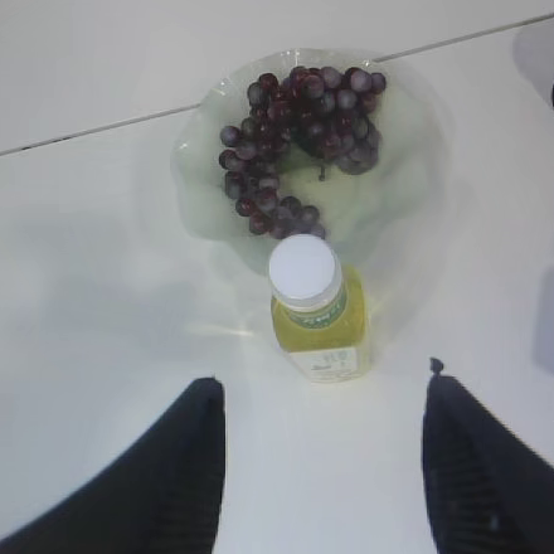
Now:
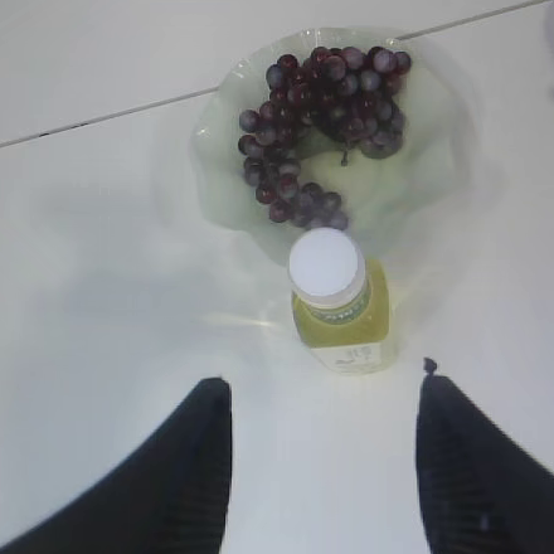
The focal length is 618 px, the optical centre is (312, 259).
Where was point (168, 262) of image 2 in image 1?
[148, 273]
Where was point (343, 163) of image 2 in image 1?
[320, 178]
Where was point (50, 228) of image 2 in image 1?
[31, 240]
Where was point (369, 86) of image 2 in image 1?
[346, 104]
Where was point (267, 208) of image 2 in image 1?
[247, 220]
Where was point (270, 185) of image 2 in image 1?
[250, 198]
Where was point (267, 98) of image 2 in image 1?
[248, 115]
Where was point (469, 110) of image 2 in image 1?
[441, 129]
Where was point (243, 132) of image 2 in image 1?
[224, 147]
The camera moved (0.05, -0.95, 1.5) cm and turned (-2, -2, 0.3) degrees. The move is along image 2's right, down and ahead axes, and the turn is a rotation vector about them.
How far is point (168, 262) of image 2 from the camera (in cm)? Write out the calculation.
Match in image 1: (148, 273)
Lens distortion: small
Corrected for the turn = (148, 273) rotated by (2, 2, -0.3) degrees = (171, 252)
Disparity in y = 252 − 262 = -10 px
Pixels from centre = 252 − 259 = -7 px
Depth = (focal length × move down − pixels from centre × move ahead) ÷ disparity = (618 × (-0.95) − (-7) × 1.5) ÷ (-10) = (-587.1 − (-10.5)) ÷ (-10) = -576.6 ÷ (-10) = 57.7 cm
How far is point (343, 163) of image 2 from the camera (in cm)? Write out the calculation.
Match in image 1: (320, 178)
Lens distortion: small
Corrected for the turn = (320, 178) rotated by (2, 2, -0.3) degrees = (341, 156)
Disparity in y = 156 − 163 = -7 px, too small to triangulate
Estimated depth ≈ 55.7 cm
